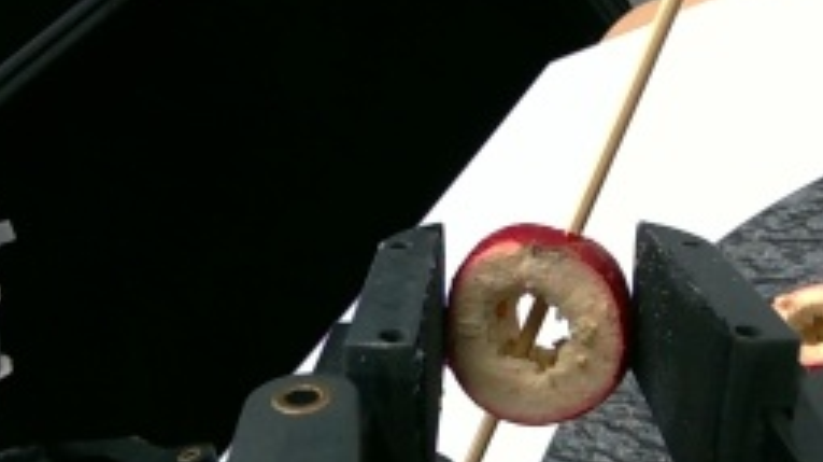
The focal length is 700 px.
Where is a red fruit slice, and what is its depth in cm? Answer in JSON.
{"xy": [534, 263], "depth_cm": 8.6}
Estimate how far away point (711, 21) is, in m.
0.43
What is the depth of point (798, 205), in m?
0.21
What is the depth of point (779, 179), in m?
0.26
